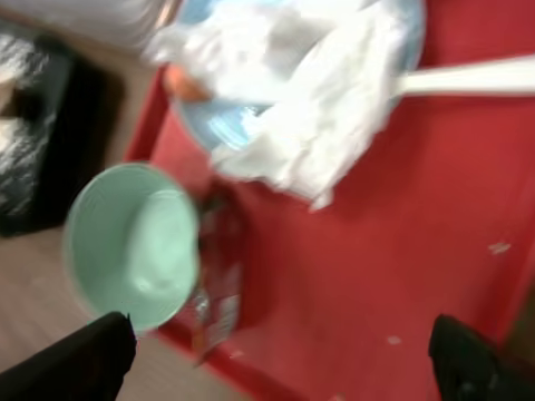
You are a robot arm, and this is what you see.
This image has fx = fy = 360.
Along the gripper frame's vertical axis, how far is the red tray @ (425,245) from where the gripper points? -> The up/down offset of the red tray @ (425,245) from the tool axis, in the gripper's frame, is 0.055 metres down.
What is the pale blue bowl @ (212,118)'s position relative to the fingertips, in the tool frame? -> Should be 0.055 metres to the left, 0.011 metres up and 0.214 metres forward.
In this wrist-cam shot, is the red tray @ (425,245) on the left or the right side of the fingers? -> I'd say right.
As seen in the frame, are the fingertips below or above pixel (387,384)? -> The fingertips appear above pixel (387,384) in the frame.
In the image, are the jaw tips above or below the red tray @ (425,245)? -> The jaw tips appear below the red tray @ (425,245) in the image.
